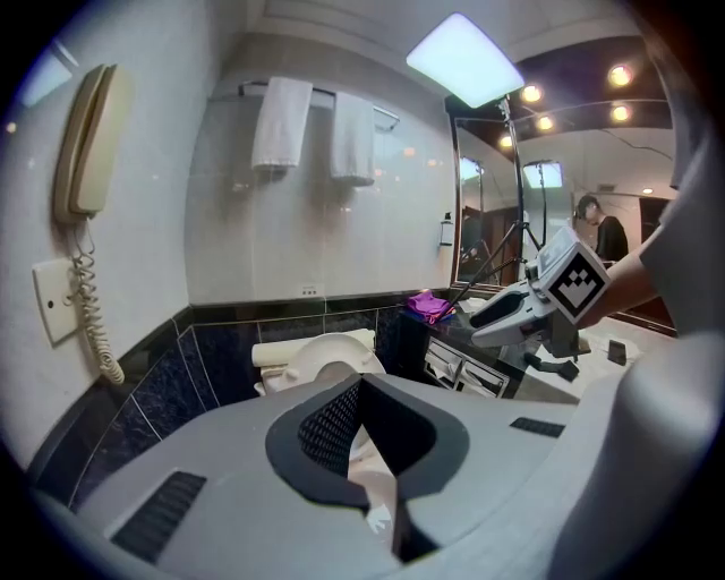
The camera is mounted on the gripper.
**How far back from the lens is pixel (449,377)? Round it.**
53 cm.

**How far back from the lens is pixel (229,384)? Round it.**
50 cm.

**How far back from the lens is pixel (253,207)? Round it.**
45 cm.

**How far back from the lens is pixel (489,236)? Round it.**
102 cm.

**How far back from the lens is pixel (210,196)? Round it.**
38 cm.

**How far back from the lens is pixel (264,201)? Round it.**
46 cm.

